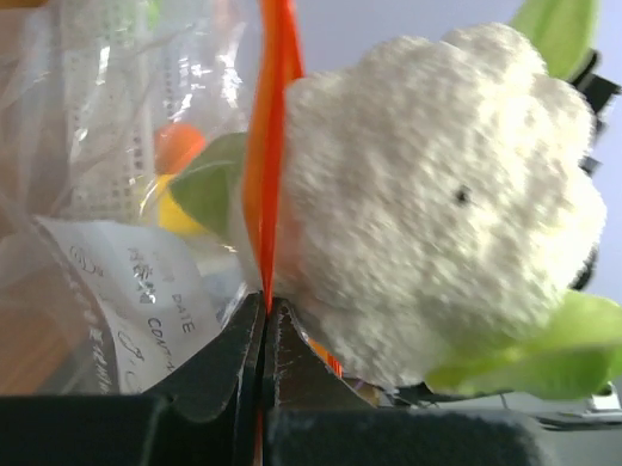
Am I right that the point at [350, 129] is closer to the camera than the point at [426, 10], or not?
Yep.

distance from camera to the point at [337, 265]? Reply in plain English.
Somewhere near 13.2 centimetres.

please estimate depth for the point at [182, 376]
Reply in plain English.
8.2 centimetres, roughly.

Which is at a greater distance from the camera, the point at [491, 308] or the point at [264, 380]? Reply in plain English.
The farther one is the point at [491, 308].

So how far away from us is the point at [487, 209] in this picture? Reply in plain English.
Close to 13.6 centimetres.

